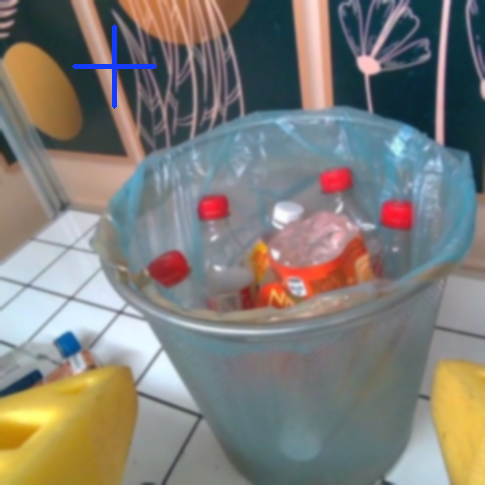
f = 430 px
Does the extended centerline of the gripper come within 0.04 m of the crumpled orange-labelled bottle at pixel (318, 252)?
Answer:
no
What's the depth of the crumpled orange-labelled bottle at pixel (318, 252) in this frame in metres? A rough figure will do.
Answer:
0.27
